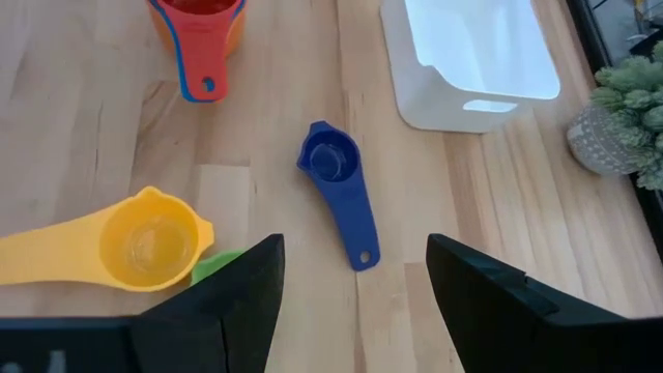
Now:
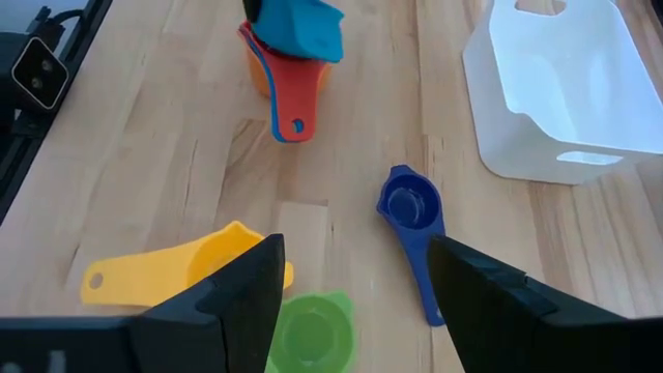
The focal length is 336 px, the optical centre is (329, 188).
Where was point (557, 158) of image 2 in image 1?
[464, 107]
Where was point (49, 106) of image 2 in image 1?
out of view
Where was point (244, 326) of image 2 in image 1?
on the gripper
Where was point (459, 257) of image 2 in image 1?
on the gripper
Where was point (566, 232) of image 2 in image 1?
[475, 176]
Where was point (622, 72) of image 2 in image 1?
[520, 25]
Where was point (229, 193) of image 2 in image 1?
[143, 159]
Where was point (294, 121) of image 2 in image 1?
[204, 80]
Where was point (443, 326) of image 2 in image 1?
[366, 270]
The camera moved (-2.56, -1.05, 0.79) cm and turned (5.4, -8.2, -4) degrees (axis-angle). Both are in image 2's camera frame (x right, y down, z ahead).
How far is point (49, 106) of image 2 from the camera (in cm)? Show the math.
Match in image 1: out of view, so can't triangulate
Depth by eye ≈ 27.6 cm
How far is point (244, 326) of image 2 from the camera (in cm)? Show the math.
Match in image 1: it moves with the camera, so can't triangulate
Depth by eye ≈ 6.8 cm
